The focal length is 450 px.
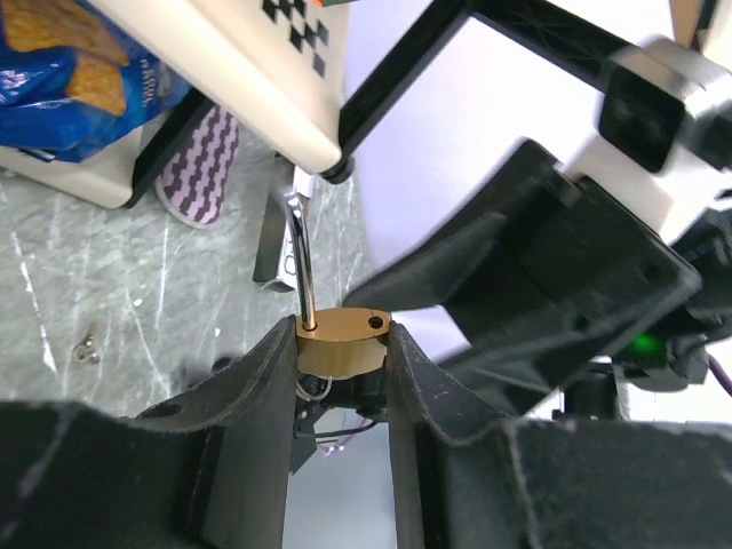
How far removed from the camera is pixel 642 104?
173 millimetres

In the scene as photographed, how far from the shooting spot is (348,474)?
2.489ft

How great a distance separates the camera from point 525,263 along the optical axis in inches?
8.52

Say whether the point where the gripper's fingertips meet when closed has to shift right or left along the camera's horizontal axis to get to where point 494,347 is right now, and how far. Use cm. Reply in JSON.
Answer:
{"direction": "right", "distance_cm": 5.8}

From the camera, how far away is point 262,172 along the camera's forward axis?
1.926ft

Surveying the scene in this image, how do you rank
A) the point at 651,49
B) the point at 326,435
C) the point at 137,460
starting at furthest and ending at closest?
the point at 326,435 → the point at 651,49 → the point at 137,460

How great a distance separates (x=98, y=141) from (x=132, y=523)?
309 millimetres

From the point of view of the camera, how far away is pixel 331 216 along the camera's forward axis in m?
0.744

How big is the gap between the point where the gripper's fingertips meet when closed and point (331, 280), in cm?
58.9

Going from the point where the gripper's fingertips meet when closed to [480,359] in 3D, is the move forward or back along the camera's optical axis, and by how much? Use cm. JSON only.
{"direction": "forward", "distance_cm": 3.0}

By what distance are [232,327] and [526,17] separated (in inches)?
16.55

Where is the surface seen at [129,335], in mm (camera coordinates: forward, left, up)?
(403, 213, -53)

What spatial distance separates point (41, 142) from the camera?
245 millimetres

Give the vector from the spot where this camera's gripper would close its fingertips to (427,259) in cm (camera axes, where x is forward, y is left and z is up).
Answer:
(5.7, -3.5, 2.6)

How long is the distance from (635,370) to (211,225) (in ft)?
1.392

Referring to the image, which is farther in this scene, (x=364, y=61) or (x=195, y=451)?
(x=364, y=61)

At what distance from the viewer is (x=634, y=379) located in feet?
0.979

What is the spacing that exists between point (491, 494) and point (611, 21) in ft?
2.721

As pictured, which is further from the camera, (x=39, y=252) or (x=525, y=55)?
(x=525, y=55)

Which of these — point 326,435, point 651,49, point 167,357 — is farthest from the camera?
point 326,435

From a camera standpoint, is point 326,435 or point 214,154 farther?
point 326,435

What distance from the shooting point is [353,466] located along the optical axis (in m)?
0.781

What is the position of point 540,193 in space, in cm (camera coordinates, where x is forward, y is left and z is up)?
(21.0, -8.3, 3.9)

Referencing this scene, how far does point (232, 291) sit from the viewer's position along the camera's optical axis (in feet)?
1.728

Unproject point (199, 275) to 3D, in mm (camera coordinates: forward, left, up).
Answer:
(482, 178, 3)

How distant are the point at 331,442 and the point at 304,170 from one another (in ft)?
1.742

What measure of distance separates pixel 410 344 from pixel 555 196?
12.7cm
